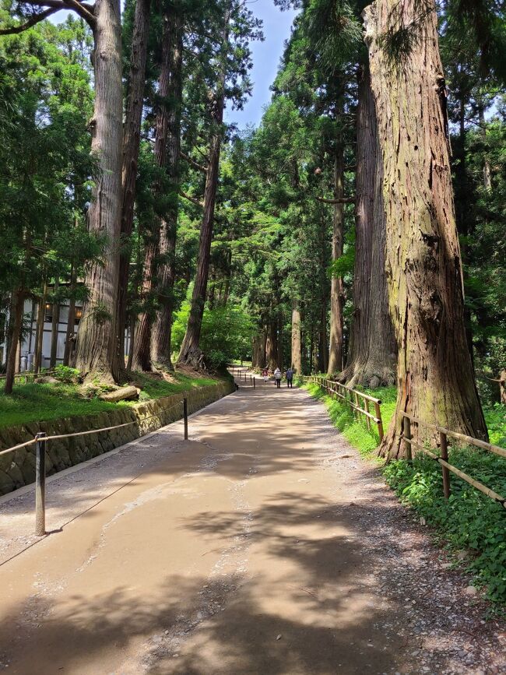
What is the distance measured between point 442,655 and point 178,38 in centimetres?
2360

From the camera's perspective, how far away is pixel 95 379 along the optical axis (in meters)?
11.5

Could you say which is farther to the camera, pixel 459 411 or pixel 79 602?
pixel 459 411

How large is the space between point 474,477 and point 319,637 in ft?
8.26

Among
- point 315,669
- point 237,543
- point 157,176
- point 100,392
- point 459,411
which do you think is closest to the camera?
point 315,669

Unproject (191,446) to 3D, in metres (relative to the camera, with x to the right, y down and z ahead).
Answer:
(-1.30, 2.29, 10.20)

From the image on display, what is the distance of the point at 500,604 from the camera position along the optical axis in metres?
3.09

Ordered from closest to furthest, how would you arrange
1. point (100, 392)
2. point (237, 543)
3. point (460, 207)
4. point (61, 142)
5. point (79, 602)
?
point (79, 602) → point (237, 543) → point (61, 142) → point (100, 392) → point (460, 207)

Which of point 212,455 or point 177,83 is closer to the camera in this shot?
point 212,455

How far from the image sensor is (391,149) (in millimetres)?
6918

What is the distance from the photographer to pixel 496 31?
6516 millimetres

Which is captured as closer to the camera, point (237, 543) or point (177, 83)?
point (237, 543)

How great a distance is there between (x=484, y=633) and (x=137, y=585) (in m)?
2.48

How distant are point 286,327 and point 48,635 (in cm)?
5062

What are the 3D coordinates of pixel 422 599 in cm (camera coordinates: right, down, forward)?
(118, 182, 337)

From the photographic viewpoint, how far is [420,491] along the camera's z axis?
17.7ft

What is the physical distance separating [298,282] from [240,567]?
30035 millimetres

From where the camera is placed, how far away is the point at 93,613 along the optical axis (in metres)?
3.41

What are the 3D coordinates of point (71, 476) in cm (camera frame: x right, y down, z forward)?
(-282, 215, 752)

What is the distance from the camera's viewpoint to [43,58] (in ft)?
66.6

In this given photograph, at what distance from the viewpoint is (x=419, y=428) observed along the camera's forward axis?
6.34m

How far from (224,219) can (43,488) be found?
30.2 metres

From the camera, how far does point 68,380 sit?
11.1 meters
